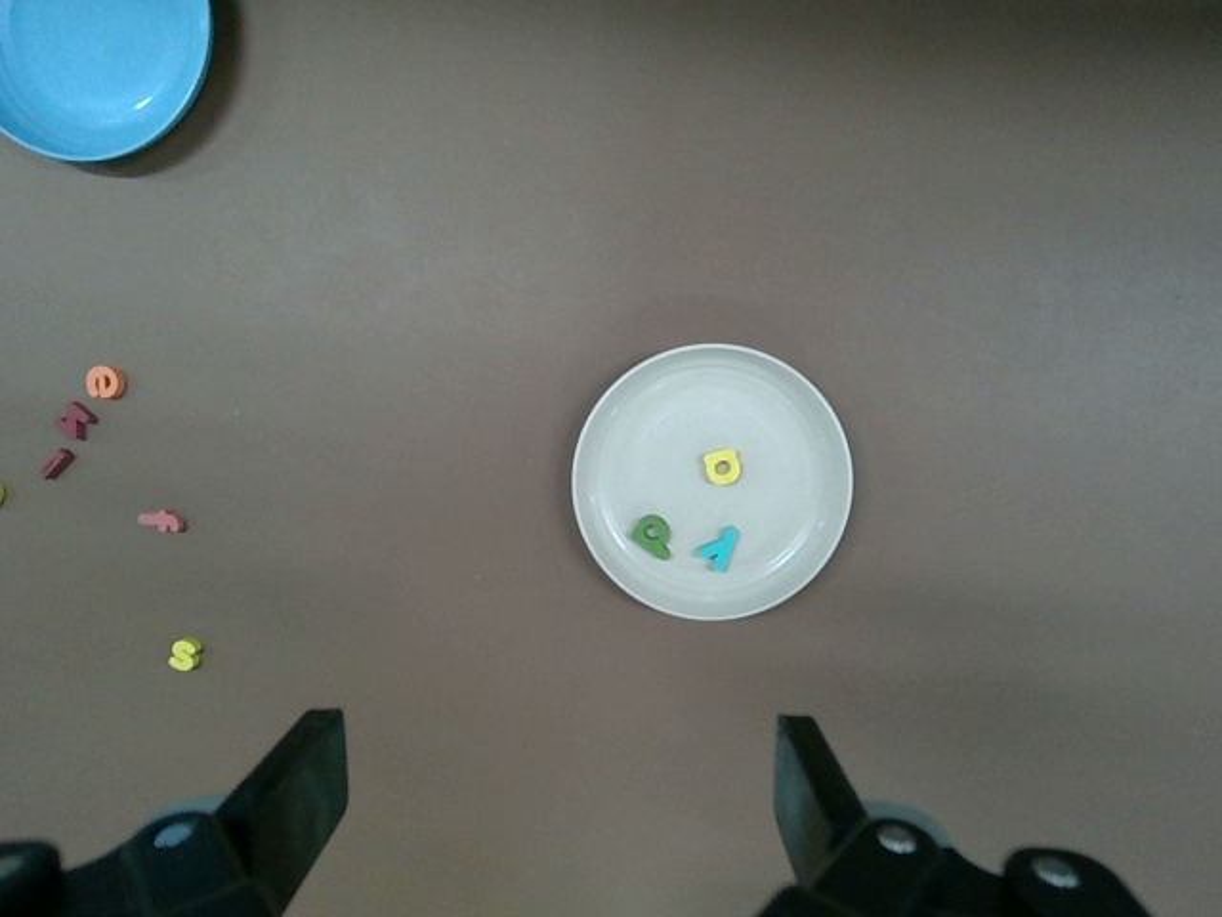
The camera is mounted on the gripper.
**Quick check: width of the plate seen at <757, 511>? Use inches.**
7.8

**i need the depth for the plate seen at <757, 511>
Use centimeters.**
54.4

